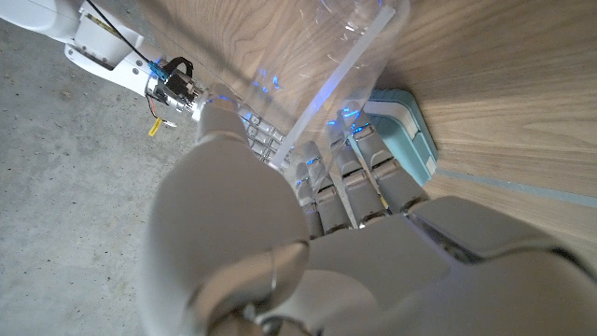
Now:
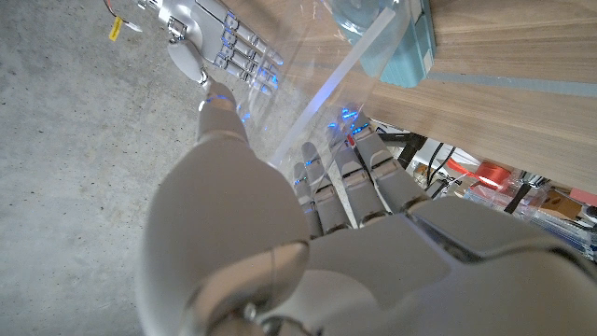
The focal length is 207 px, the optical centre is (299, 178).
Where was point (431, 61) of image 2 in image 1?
[434, 165]
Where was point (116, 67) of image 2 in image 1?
[151, 148]
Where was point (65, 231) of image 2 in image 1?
[67, 302]
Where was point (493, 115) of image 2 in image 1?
[513, 212]
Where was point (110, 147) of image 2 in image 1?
[130, 217]
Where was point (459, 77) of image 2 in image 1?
[467, 176]
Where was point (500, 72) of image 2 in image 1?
[509, 178]
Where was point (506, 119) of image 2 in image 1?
[528, 218]
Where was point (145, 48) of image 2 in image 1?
[179, 132]
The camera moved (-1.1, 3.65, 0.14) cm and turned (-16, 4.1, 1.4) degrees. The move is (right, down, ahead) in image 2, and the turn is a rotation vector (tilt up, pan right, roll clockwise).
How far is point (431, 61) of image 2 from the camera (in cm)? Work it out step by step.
Same point in image 1: (434, 165)
Lens distortion: small, but non-square pixels can throw off triangulation
Estimated depth ≈ 23.1 cm
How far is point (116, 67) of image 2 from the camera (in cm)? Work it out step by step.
Same point in image 1: (151, 148)
Lens distortion: small, but non-square pixels can throw off triangulation
Estimated depth ≈ 61.1 cm
